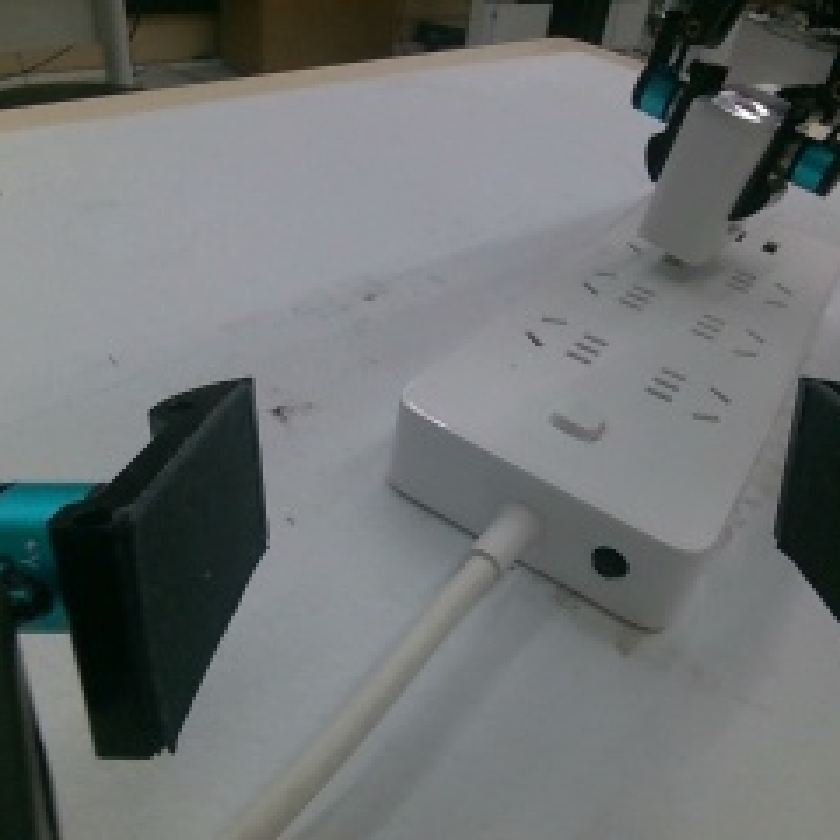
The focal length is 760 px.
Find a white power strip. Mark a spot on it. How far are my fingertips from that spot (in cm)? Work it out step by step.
Where the fingertips would meet: pixel (520, 470), depth ≈ 11.4 cm
White power strip: pixel (596, 411), depth ≈ 20.0 cm
Forward = object depth - fingertip depth = 20.0 - 11.4 = 8.6 cm
Right of the fingertips ≈ 2.7 cm
Down from the fingertips ≈ -1.0 cm
Straight-line distance = sqrt(forward^2 + right^2 + down^2) = sqrt(8.6^2 + 2.7^2 + (-1.0)^2) = 9.1 cm
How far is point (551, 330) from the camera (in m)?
0.232
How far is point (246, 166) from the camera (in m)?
0.366
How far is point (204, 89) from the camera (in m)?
0.455
